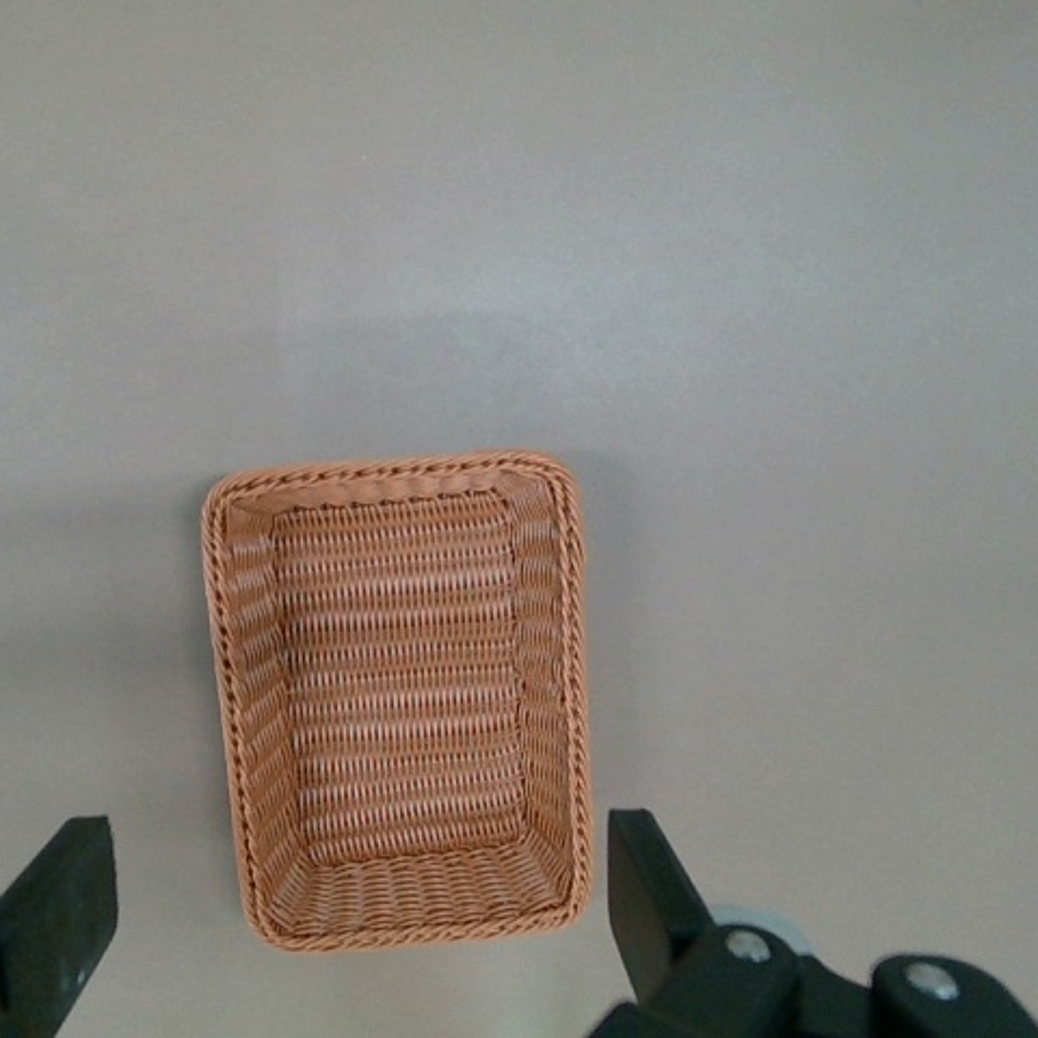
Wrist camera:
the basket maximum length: 13.2 in
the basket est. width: 9.4 in
